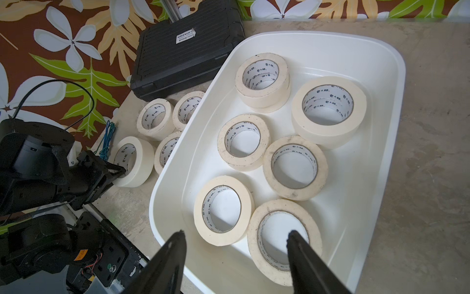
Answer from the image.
Say whether the arm needs to shift left or right to align with the cream masking-tape roll seen at (279, 216). Answer: right
With 2.6 in more along my pointing direction, would I still be short of the cream masking-tape roll seen at (279, 216)? Answer: Yes.
